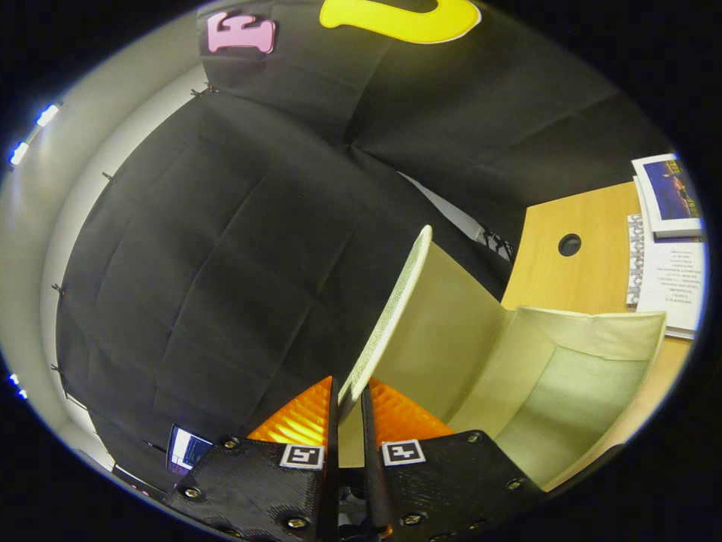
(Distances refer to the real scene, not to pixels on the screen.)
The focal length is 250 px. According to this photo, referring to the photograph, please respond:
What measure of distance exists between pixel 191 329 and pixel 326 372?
510 millimetres

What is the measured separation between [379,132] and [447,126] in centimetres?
24.2

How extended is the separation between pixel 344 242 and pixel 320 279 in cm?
16.2

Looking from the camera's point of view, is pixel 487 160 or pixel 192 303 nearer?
pixel 487 160

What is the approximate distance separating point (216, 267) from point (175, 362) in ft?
1.504

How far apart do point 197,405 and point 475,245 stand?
51.16 inches

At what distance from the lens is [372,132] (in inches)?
26.84

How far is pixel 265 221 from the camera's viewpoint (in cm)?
77.3

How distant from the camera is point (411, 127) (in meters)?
0.576

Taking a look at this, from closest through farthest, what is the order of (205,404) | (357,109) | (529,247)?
1. (529,247)
2. (357,109)
3. (205,404)

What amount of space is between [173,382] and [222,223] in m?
0.734

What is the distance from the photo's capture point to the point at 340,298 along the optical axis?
0.792 meters

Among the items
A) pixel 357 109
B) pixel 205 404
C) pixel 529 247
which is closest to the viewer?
pixel 529 247

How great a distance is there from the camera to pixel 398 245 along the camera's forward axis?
0.824 meters

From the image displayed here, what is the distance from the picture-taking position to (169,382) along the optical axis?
0.653 meters

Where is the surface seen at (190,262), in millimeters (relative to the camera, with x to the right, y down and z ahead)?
(-595, -42, 719)

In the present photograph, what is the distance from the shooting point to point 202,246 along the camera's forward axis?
2.398ft

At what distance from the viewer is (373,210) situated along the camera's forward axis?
0.818 meters

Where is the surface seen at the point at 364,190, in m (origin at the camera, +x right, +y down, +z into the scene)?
(0.014, -0.322, 0.814)

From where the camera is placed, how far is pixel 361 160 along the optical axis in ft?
2.657

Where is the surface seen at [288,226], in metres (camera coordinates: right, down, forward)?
(-0.239, -0.173, 0.784)

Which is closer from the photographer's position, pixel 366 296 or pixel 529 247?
pixel 529 247
